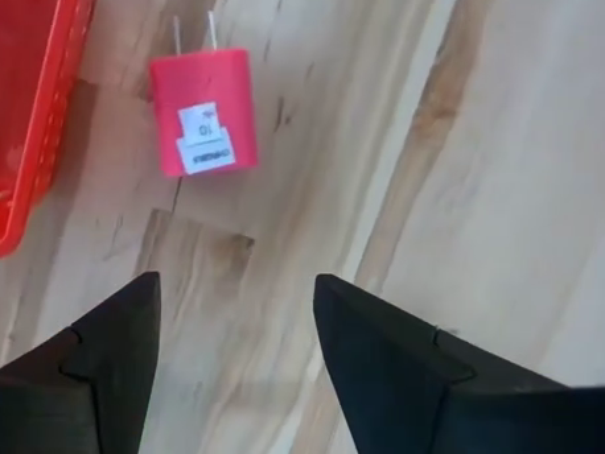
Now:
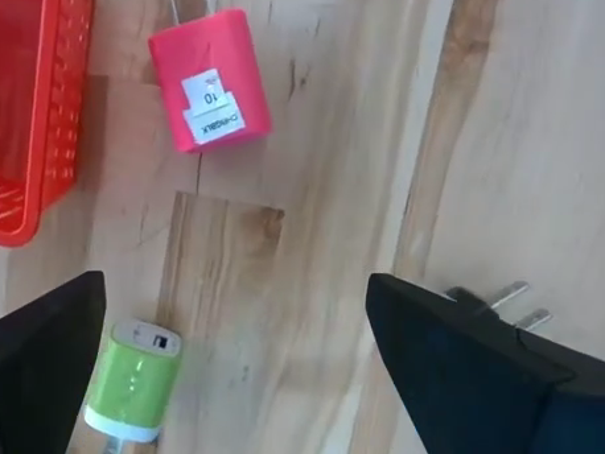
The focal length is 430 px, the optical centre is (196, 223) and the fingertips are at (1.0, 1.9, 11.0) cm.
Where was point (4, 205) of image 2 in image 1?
out of view
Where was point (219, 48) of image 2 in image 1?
[220, 83]
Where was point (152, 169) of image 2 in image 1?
[132, 184]
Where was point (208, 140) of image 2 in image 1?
[197, 170]
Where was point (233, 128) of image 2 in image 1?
[223, 163]
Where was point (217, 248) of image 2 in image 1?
[185, 268]
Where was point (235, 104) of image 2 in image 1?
[228, 140]
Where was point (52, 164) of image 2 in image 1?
[38, 170]
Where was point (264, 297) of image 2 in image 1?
[225, 319]
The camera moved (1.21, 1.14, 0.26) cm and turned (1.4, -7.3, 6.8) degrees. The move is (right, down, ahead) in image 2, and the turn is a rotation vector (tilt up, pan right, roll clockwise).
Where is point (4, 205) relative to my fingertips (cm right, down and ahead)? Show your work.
In image 1: out of view, so can't triangulate
Depth ≈ 14.5 cm
Right of the camera = (x - centre x) · depth / focal length = (4 - 196) · 14.5 / 430 = -6.5 cm
Down from the camera = (y - centre y) · depth / focal length = (205 - 223) · 14.5 / 430 = -0.6 cm
From the fingertips = (right, down, depth) - fingertips = (-6.5, -0.6, 14.5) - (1.0, 1.9, 11.0) = (-7.5, -2.5, 3.5) cm
Between the fingers? no
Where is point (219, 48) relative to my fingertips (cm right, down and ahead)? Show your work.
In image 1: (220, 83)
Lens distortion: small
Without the rotation = (220, 83) rotated by (-1.4, 7.3, -6.8) degrees = (259, 88)
Disparity in x = 259 - 219 = 40 px
Pixels from centre = 259 - 196 = 63 px
Depth = (focal length · move right - pixels from centre · move ahead) / disparity = (430 · 1.21 - 63 · 0.26) / 40 = (520.3 - 16.38) / 40 = 503.92 / 40 = 12.6 cm
Right of the camera = (x - centre x) · depth / focal length = (219 - 196) · 12.6 / 430 = 0.7 cm
Down from the camera = (y - centre y) · depth / focal length = (48 - 223) · 12.6 / 430 = -5.1 cm
From the fingertips = (right, down, depth) - fingertips = (0.7, -5.1, 12.6) - (1.0, 1.9, 11.0) = (-0.3, -7.0, 1.6) cm
Between the fingers? no
